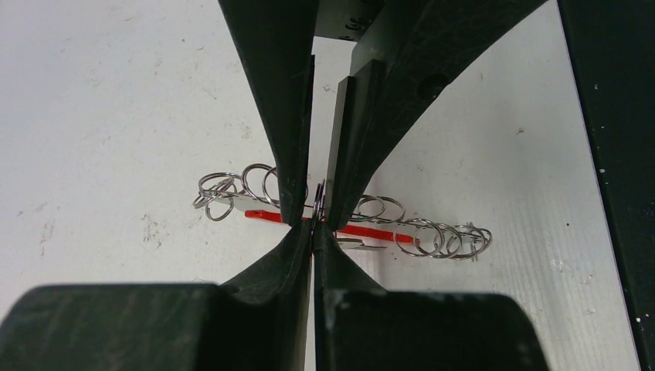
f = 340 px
<question>Can you tell how far the keys at (361, 245) is from the camera? Measure in millimeters.</question>
<answer>Approximately 242 millimeters.</answer>
<question>Not the pixel distance, the real one: how far is the surface at (544, 193) from the keys at (361, 245)? Measure in millimeters.</question>
<answer>Approximately 124 millimeters.</answer>
<question>Is the surface at (294, 133) less than 200 millimeters away from where the picture was taken?</question>
<answer>Yes.</answer>
